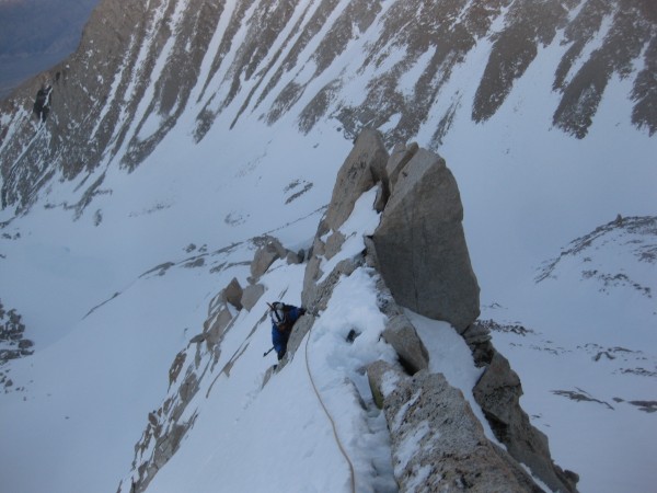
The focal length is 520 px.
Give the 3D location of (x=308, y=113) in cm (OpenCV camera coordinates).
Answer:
(-253, -1663, 6500)

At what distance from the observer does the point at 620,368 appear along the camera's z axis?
18562 mm

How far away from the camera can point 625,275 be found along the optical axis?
79.4ft

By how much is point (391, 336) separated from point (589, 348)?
16.4m

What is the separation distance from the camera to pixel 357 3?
7450 cm

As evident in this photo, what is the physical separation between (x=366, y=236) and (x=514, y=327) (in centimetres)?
1475

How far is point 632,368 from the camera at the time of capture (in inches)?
724

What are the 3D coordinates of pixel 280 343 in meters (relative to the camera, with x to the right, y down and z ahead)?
(-1.04, 2.12, 11.35)

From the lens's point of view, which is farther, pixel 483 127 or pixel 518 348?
pixel 483 127

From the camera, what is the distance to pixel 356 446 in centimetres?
561

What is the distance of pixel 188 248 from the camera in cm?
6175

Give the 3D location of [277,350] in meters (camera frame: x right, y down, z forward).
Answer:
(-1.11, 2.26, 11.34)

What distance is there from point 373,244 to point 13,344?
60.8 m

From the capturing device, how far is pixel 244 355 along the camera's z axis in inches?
610

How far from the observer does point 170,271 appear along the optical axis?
46188 millimetres

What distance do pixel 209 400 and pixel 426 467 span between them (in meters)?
12.2

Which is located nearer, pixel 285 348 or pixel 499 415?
pixel 499 415

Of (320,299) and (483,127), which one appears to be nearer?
(320,299)

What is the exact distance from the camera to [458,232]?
10336mm

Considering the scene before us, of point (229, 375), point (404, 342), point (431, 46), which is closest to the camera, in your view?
point (404, 342)

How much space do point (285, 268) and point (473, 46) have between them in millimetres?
44713

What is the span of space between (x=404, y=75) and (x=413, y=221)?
52690mm

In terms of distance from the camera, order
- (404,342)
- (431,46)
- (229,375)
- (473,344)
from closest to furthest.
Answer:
(404,342), (473,344), (229,375), (431,46)
